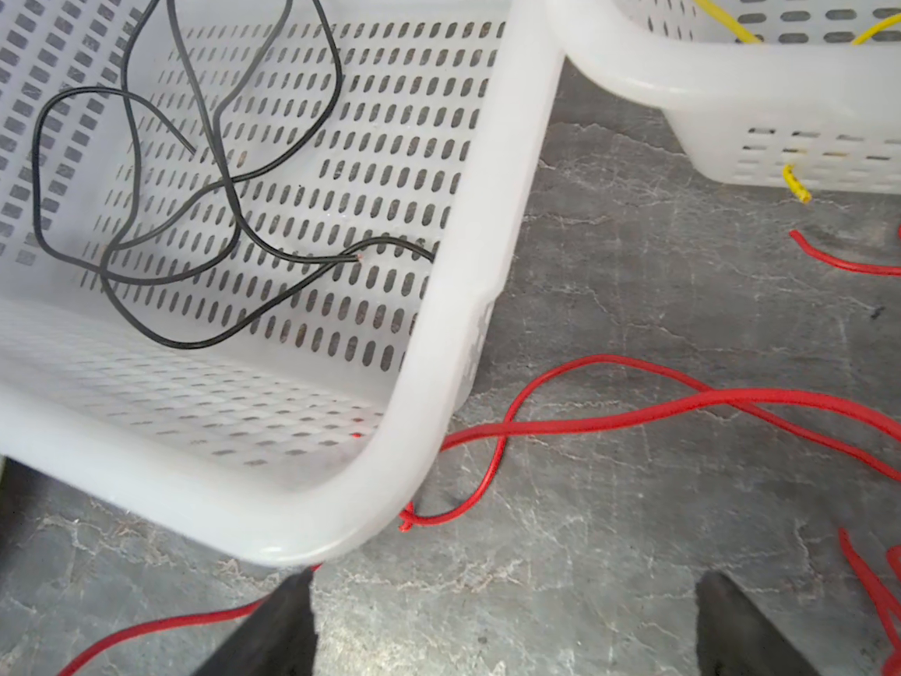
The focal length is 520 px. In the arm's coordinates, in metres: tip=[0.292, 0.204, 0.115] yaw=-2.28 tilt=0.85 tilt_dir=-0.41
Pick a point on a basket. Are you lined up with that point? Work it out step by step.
Basket: pixel (269, 441)
Going straight down, the gripper lands at: (589, 553)
Gap right in the image ≈ -0.076 m
Gap up in the image ≈ 0.031 m
Image right, in the arm's axes = (cos(yaw), sin(yaw)) = (cos(-2.28), sin(-2.28)) = (-0.651, -0.759)
Image up, in the arm's axes = (-sin(yaw), cos(yaw)) = (0.759, -0.651)
Move = gap right * image right + gap up * image up = -0.076 * (-0.651, -0.759) + 0.031 * (0.759, -0.651) = (0.073, 0.038) m
Goal = tip + move = (0.292, 0.204) + (0.073, 0.038) = (0.365, 0.242) m
Length of the move = sqrt(0.073^2 + 0.038^2) = 0.082 m
Lined up (within 0.02 m)? 0.082 >= 0.02, so no
